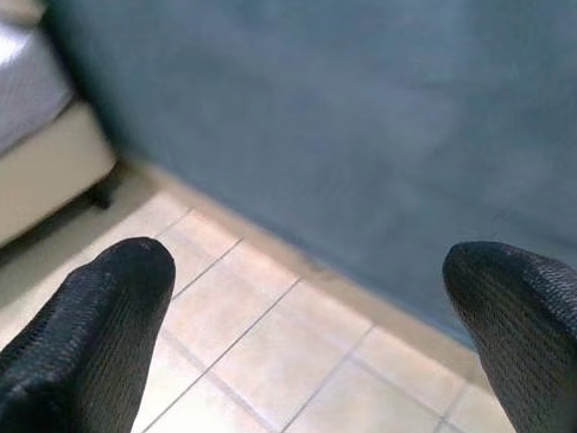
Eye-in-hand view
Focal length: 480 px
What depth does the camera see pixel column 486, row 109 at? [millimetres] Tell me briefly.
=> Measured from the camera, pixel column 486, row 109 is 460 millimetres away.
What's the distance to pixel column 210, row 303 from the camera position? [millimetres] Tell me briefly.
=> In this image, the depth of pixel column 210, row 303 is roughly 968 millimetres.
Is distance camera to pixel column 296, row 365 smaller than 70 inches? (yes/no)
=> Yes.
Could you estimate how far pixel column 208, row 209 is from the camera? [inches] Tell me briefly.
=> From the lens, pixel column 208, row 209 is about 44 inches away.
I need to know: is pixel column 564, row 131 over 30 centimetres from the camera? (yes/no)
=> Yes.
